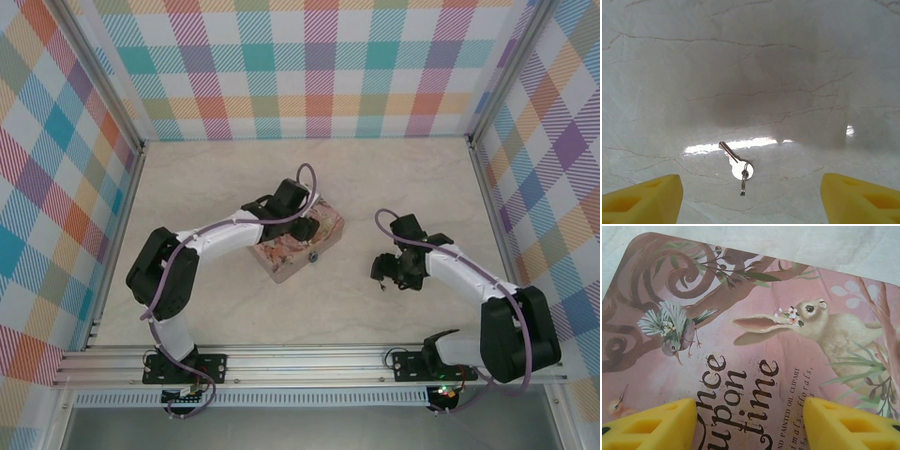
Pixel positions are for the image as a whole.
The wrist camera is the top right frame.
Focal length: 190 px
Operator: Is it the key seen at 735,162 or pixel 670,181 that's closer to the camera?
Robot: pixel 670,181
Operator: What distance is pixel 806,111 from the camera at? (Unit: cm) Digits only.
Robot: 10.6
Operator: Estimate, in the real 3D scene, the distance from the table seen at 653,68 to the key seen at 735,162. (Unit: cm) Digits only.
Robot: 7.8
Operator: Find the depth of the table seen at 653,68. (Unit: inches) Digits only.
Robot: 4.5
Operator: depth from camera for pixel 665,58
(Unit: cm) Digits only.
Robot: 11.0
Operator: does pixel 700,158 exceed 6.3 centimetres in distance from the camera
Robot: Yep.
